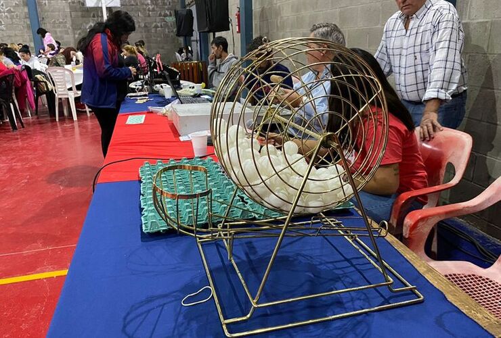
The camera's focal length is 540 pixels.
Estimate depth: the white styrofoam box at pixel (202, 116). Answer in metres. Estimated at 2.224 m.
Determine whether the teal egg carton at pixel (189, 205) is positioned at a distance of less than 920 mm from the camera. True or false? False
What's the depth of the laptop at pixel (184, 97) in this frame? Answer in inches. 124.8 in.
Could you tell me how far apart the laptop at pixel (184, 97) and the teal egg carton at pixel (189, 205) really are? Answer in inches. They're about 69.5 in apart.
